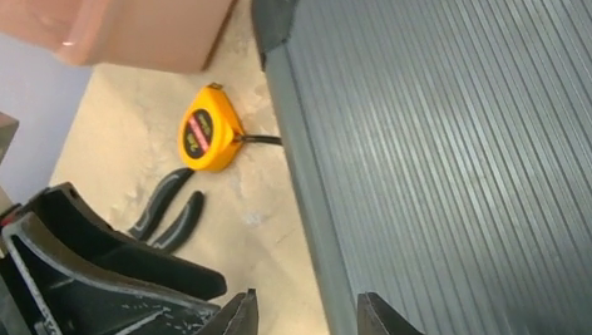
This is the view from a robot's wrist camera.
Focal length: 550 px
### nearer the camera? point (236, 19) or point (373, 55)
That would be point (373, 55).

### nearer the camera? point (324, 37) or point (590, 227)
That would be point (590, 227).

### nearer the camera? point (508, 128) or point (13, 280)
That would be point (508, 128).

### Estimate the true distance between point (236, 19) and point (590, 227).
approx 35 centimetres

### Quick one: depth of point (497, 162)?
I'd say 17 centimetres.

